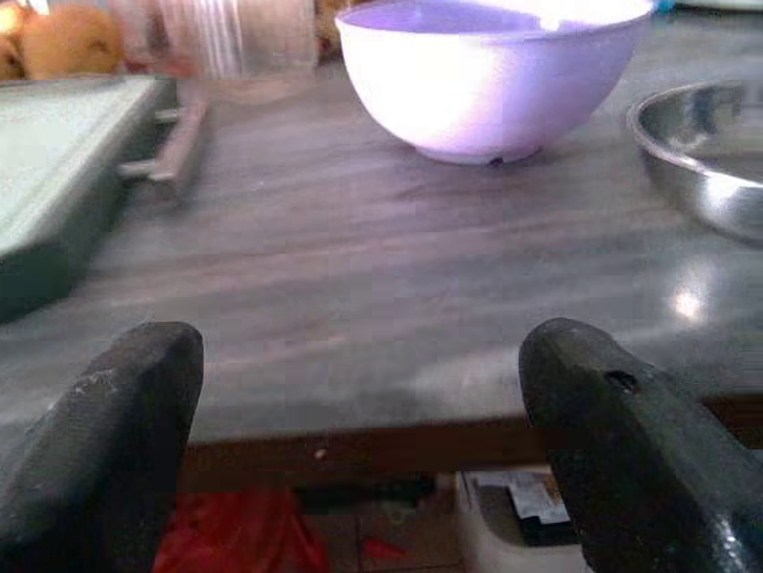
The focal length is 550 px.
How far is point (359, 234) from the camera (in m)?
0.216
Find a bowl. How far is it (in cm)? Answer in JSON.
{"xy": [485, 75], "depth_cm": 20.5}
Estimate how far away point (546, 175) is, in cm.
24.2
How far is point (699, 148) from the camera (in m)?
0.232
